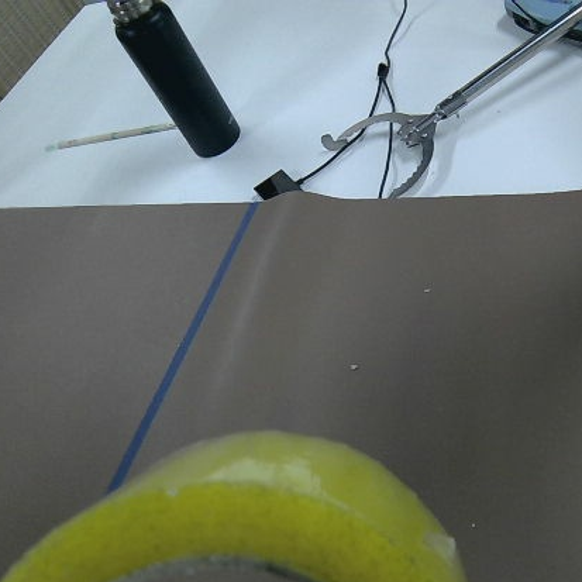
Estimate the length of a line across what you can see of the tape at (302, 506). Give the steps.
Physical size: about 8.5 cm
Edges: (26, 554), (455, 554)
Apparent size = 455 - 26 = 429 px
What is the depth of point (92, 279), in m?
0.61
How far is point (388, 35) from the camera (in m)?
0.88
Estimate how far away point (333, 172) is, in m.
0.76
